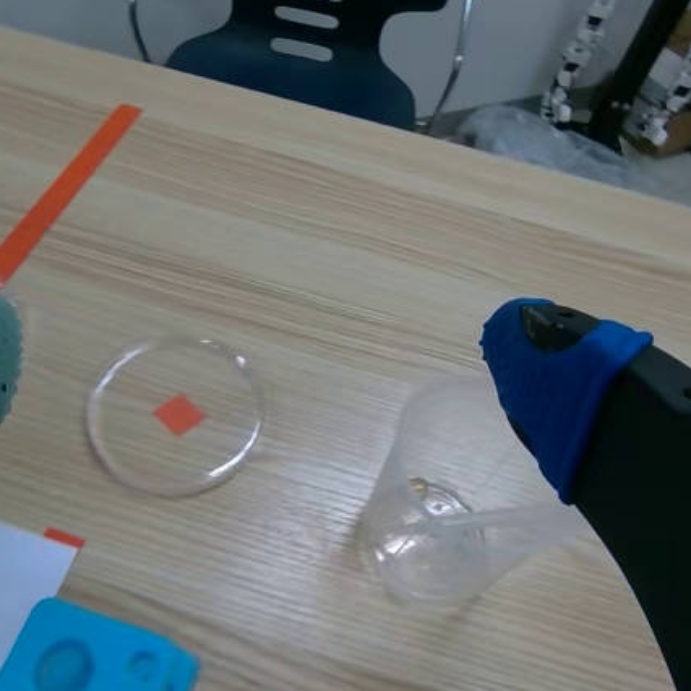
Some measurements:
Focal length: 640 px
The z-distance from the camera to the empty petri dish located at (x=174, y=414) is 0.340m.
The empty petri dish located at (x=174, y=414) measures 0.092m across.
